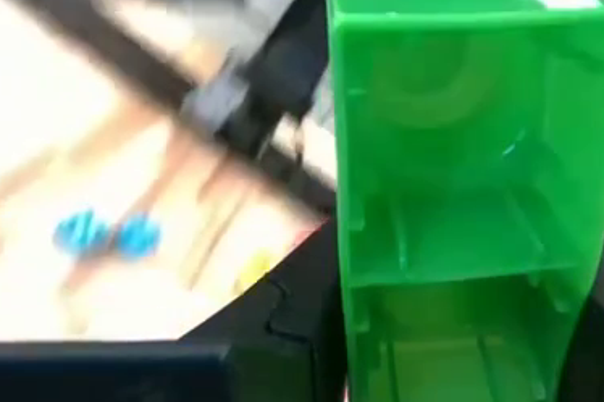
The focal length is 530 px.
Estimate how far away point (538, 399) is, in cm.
8.4
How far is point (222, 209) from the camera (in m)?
0.602
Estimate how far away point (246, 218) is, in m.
0.618
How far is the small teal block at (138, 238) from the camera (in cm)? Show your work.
Physical size ≈ 3.9 cm
Edges: (138, 215), (138, 257)
Size in pixels = 257 - 215 = 42 px
Distance = focal length * physical size / size in pixels = 530 * 3.9 / 42 = 49.2 cm
